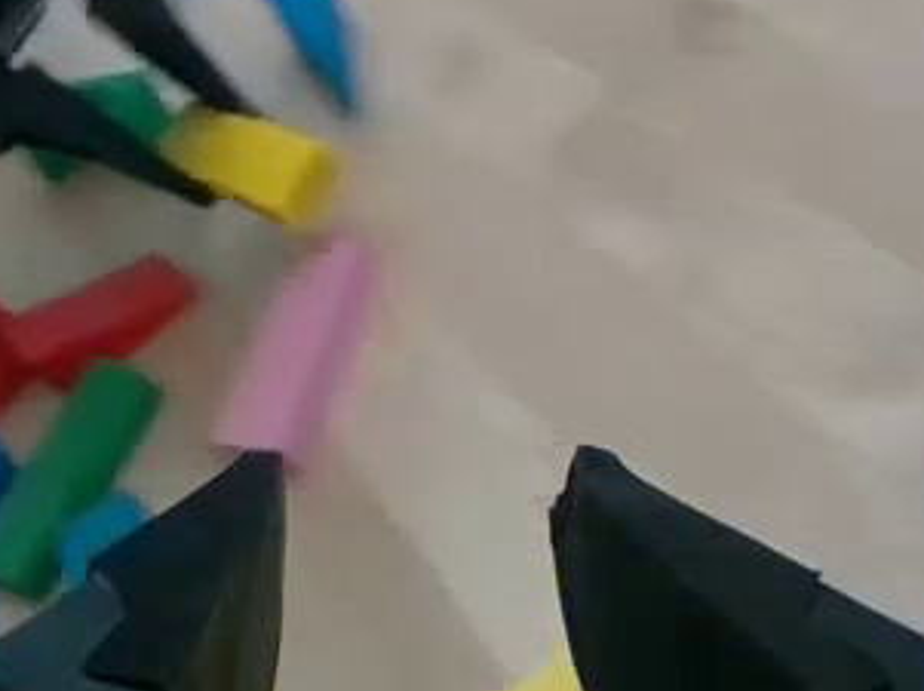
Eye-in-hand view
Since the green block located at 69,474 won't move, the pink block located at 314,320 must go to the left in the image to meet it.
from the camera's view, the green block located at 69,474 is, relative to the blue block located at 308,4, on the left.
Vertical direction in the photo, the blue block located at 308,4 to the pink block located at 314,320: down.
